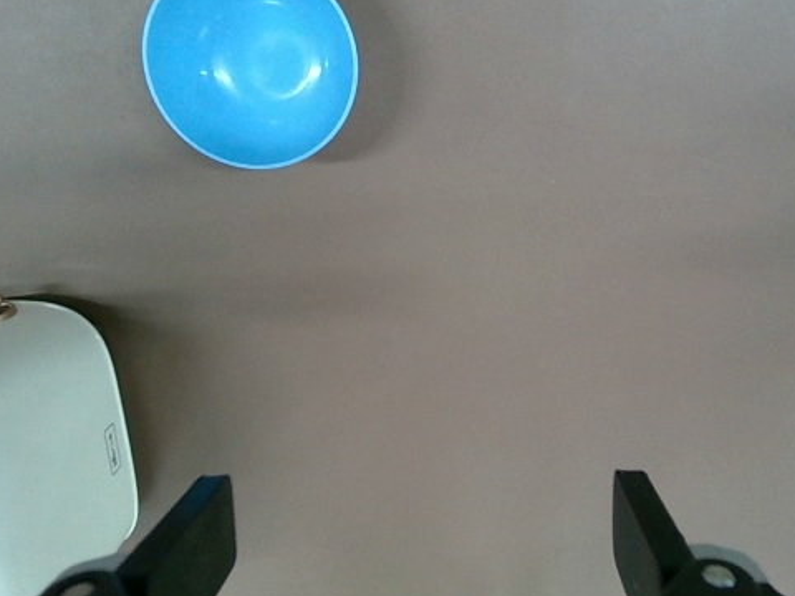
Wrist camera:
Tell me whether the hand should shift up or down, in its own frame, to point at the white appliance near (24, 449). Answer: Down.
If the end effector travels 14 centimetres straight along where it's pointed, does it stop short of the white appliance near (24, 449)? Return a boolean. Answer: True
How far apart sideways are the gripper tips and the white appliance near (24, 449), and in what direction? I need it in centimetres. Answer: 27.3 centimetres to the left.
